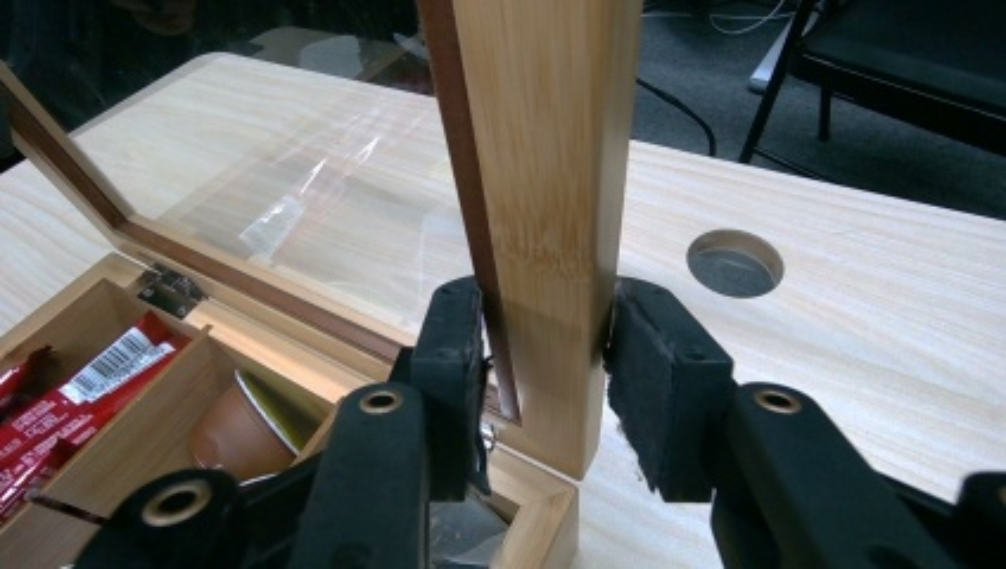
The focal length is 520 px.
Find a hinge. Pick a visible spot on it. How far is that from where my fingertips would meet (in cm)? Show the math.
Where the fingertips would meet: pixel (542, 314), depth ≈ 11.2 cm
Hinge: pixel (169, 290), depth ≈ 21.3 cm
Ahead = object depth − fingertip depth = 21.3 − 11.2 = 10.1 cm
Right of the fingertips ≈ -14.7 cm
Down from the fingertips ≈ -0.4 cm
Total distance = √(ahead² + right² + down²) = √(10.1² + (-14.7)² + (-0.4)²) = 17.8 cm
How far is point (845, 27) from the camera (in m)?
0.815
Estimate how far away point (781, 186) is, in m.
0.317
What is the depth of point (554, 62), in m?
0.063
